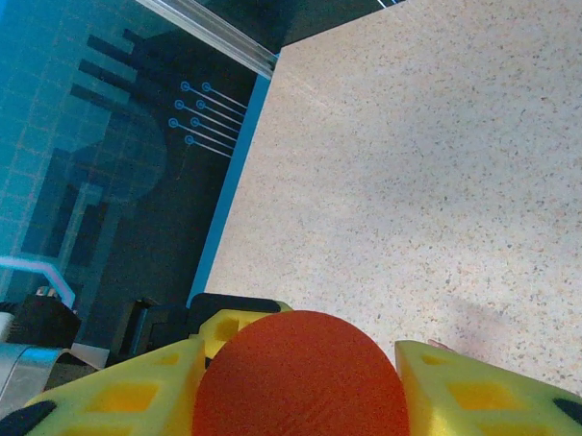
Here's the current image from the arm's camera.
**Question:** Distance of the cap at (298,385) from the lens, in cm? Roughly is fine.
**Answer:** The cap at (298,385) sits about 8 cm away.

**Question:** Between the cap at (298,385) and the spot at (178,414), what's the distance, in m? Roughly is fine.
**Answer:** It's about 0.03 m.

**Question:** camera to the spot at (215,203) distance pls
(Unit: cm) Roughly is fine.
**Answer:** It's about 79 cm away.

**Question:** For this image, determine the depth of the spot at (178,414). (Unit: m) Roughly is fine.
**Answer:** 0.07 m or so.

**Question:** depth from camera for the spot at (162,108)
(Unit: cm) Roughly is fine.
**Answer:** The camera is 70 cm from the spot at (162,108).

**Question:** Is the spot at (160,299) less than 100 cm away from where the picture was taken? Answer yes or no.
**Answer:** yes

